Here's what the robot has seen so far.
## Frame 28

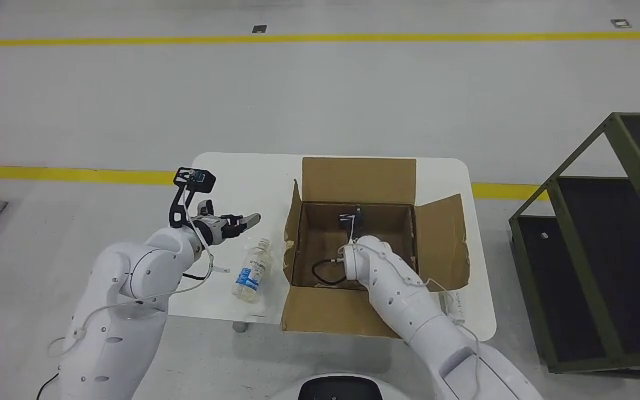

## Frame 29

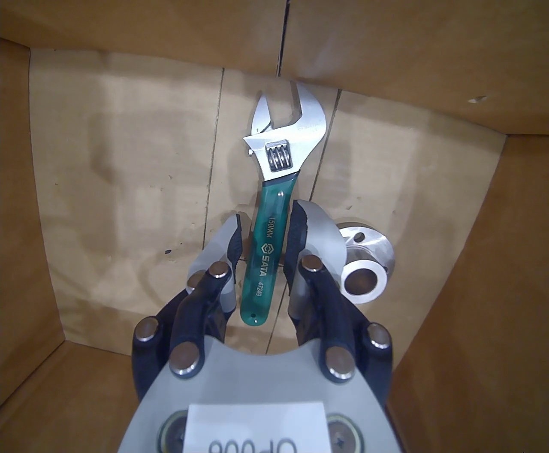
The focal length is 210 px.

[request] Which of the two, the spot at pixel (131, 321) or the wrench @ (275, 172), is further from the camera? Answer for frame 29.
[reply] the spot at pixel (131, 321)
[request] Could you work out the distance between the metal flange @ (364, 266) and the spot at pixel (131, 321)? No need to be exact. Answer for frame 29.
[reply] 17 cm
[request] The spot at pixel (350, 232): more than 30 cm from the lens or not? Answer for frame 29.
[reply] no
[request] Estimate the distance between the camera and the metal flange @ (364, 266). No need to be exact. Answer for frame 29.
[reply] 12 cm
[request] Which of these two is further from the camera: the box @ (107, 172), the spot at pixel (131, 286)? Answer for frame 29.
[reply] the spot at pixel (131, 286)
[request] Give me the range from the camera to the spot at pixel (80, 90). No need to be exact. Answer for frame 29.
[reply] 11 cm
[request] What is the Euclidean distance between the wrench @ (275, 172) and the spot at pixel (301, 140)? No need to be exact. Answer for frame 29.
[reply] 2 cm
